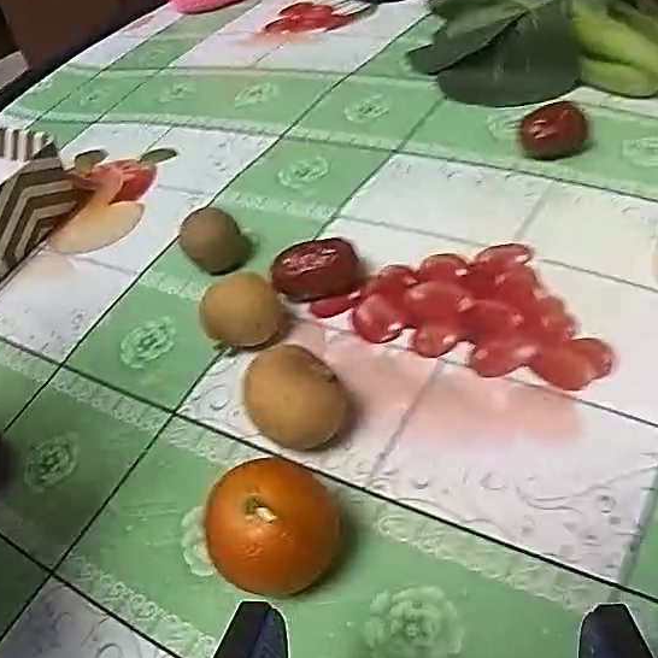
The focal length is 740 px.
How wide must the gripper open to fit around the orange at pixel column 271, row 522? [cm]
Close to 3.1 cm.
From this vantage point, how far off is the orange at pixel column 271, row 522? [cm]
Looks like 15.3 cm.
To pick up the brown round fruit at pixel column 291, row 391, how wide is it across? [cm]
Probably around 2.5 cm.
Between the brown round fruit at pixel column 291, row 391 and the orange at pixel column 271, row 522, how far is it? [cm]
About 4.0 cm, straight-line.
